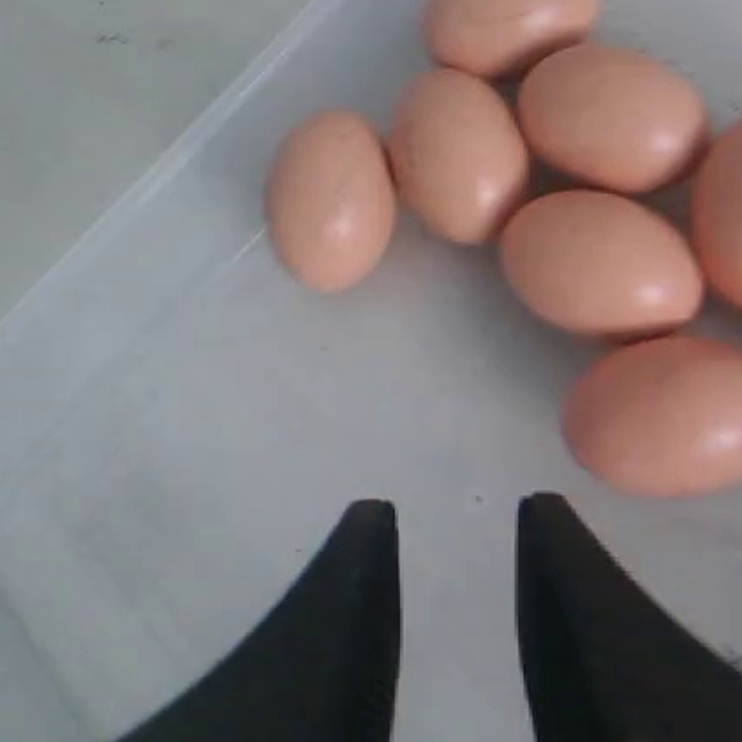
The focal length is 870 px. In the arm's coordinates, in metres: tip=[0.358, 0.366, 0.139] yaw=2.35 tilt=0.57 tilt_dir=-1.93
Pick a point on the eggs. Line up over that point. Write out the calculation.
Eggs: at (598, 256)
Going straight down, the gripper lands at: (568, 507)
Gap right in the image ≈ 0.013 m
Gap up in the image ≈ 0.069 m
Image right, in the arm's axes = (cos(yaw), sin(yaw)) = (cos(2.35), sin(2.35)) = (-0.703, 0.711)
Image up, in the arm's axes = (-sin(yaw), cos(yaw)) = (-0.711, -0.703)
Move = gap right × image right + gap up × image up = 0.013 × (-0.703, 0.711) + 0.069 × (-0.711, -0.703) = (-0.058, -0.039) m
Target = tip + move = (0.358, 0.366) + (-0.058, -0.039) = (0.300, 0.327) m
Length of the move = √((-0.058)² + (-0.039)²) = 0.070 m
Lined up to begin with (within 0.02 m)? 0.070 ≥ 0.02, so no
